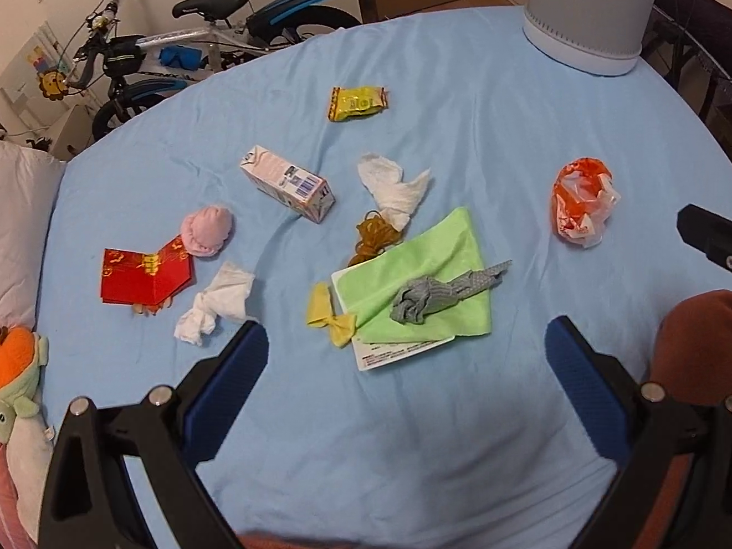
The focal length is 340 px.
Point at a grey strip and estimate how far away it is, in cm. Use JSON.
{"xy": [444, 294], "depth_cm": 31.6}
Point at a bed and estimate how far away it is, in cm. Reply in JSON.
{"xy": [459, 450], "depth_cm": 26.9}
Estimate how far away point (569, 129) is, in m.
0.437
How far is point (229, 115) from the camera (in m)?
0.524
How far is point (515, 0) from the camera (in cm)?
159.5
